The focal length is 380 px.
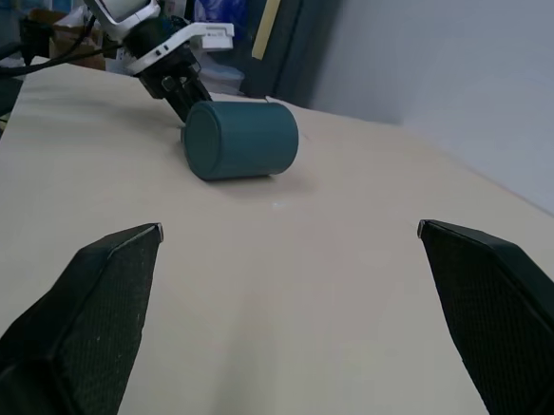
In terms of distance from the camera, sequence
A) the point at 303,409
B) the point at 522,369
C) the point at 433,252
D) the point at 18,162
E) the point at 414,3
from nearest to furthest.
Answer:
the point at 522,369
the point at 433,252
the point at 303,409
the point at 18,162
the point at 414,3

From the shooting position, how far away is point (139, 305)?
85 mm

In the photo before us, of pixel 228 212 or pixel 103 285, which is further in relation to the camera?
pixel 228 212

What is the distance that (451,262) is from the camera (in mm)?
86

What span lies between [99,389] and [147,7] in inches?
14.88

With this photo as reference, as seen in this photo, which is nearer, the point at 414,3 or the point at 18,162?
the point at 18,162

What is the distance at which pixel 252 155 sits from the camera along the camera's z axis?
1.127ft

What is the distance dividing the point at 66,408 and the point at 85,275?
2.1cm

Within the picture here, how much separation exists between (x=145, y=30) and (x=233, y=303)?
0.278 meters

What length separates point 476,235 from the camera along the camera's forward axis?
81 millimetres

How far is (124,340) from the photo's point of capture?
0.076 metres

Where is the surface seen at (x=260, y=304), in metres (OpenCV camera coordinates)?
(-0.010, 0.061, 0.236)

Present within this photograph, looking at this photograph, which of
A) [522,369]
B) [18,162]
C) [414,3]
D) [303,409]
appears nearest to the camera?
[522,369]

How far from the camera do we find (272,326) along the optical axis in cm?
22.3

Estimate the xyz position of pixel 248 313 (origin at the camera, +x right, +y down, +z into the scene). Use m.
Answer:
(-0.017, 0.064, 0.227)

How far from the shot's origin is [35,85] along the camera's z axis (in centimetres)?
46.0

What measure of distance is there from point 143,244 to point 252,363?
0.131m

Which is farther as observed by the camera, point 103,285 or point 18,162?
point 18,162

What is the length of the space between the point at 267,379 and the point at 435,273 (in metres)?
0.128

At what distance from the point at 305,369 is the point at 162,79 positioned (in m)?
0.310

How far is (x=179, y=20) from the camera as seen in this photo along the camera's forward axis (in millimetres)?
378

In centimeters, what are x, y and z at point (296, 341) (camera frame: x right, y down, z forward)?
(1.2, 7.8, 21.7)

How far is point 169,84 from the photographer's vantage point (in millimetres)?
380
